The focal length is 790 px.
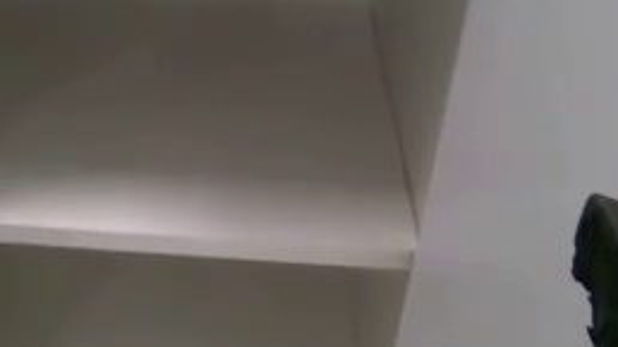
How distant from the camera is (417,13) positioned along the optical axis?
0.598 m

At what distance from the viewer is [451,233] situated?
1.534ft

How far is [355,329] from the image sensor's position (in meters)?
0.797

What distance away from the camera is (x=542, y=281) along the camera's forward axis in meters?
0.351

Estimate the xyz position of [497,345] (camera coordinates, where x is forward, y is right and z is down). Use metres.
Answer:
(0.399, 0.093, 0.088)

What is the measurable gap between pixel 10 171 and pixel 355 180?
263 millimetres

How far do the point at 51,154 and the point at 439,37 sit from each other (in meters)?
0.305

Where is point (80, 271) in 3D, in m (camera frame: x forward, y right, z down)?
(0.841, -0.256, 0.110)

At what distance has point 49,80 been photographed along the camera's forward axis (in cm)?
69.5

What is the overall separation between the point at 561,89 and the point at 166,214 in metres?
0.302

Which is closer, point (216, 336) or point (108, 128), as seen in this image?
point (108, 128)

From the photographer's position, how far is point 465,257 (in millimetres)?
445

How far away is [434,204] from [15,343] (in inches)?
19.12

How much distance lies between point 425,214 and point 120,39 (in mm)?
398

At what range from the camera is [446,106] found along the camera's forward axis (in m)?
0.490

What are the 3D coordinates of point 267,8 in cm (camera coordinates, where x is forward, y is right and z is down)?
(84.6, -4.8, -17.4)

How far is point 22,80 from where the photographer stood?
69.1 centimetres

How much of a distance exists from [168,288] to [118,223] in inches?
12.14

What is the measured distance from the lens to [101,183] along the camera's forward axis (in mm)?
576
